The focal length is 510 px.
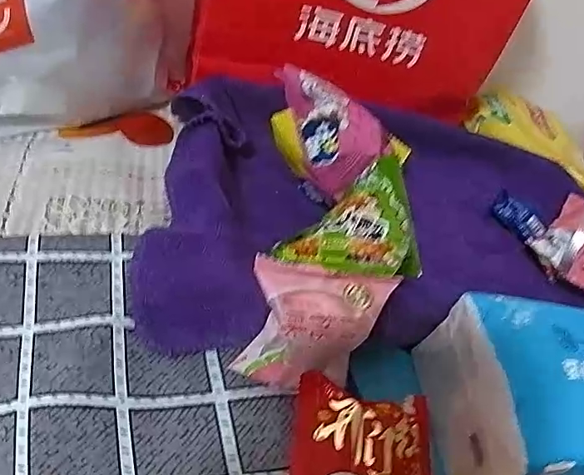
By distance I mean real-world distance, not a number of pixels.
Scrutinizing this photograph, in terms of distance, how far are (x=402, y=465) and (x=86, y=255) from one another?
176 mm

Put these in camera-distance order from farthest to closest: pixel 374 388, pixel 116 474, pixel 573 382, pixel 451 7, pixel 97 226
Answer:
pixel 451 7
pixel 97 226
pixel 374 388
pixel 573 382
pixel 116 474

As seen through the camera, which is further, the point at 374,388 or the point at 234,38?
the point at 234,38

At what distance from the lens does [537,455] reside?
0.167 metres

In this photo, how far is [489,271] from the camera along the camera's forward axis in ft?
1.064

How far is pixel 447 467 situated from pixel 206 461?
0.110 metres

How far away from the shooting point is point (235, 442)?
195 millimetres

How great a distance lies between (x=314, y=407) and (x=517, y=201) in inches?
10.69

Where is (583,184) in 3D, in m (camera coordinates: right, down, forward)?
(0.301, -0.073, 0.474)

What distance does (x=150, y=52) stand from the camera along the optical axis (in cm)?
34.6

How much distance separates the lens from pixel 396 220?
0.807 ft

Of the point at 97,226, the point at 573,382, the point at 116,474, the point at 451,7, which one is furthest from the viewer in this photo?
the point at 451,7

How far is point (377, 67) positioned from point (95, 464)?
1.080 feet

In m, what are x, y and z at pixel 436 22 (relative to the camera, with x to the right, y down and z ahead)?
(0.107, -0.166, 0.351)

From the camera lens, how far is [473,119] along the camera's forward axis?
1.446 ft

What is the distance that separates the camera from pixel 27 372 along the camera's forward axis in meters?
0.189

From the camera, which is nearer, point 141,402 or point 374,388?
point 141,402

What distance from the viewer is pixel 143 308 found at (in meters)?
0.216

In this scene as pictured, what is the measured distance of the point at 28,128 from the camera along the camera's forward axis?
0.319 metres

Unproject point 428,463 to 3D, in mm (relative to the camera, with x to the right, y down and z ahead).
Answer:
(60, 95, 200)

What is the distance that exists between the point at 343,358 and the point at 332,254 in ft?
0.169

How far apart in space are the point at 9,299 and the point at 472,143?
36.4cm
